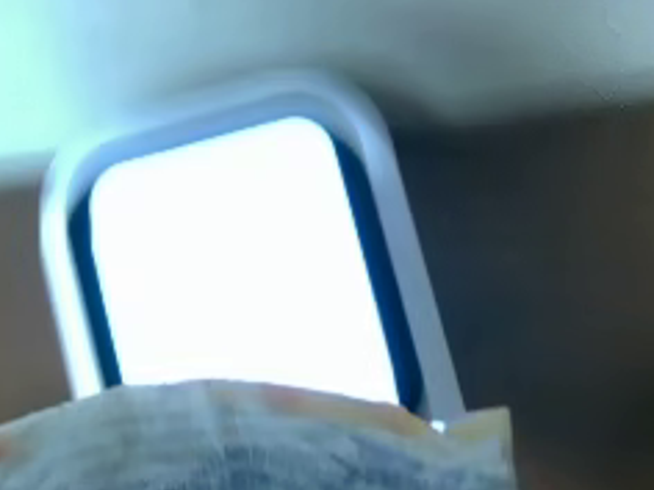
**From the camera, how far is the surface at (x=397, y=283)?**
209 millimetres

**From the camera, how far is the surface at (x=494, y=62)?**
293 millimetres

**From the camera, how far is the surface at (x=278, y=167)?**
216 millimetres

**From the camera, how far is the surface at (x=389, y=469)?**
72 millimetres

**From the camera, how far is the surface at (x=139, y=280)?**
211 millimetres

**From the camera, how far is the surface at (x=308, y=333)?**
207 millimetres

